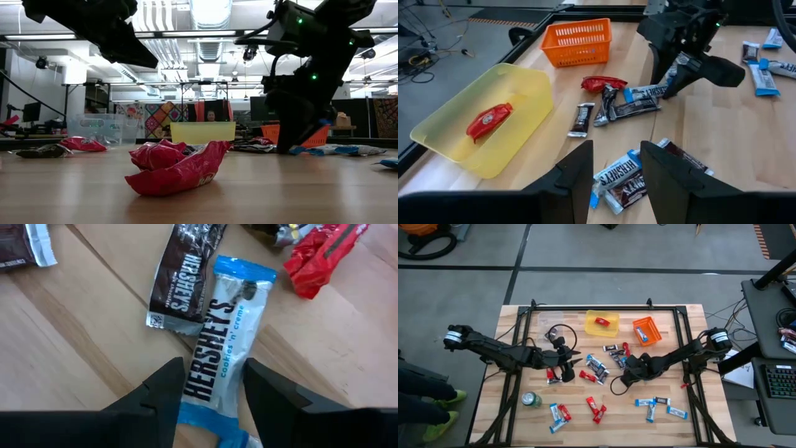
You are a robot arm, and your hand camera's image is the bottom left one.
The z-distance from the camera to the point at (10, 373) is 10.4 centimeters.
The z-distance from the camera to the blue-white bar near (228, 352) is 9.7 centimeters.
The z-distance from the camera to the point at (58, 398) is 10.3 centimeters.
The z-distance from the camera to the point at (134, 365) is 10.7 centimeters.
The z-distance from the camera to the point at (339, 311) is 11.5 centimeters.
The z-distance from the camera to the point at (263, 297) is 10.2 centimeters.
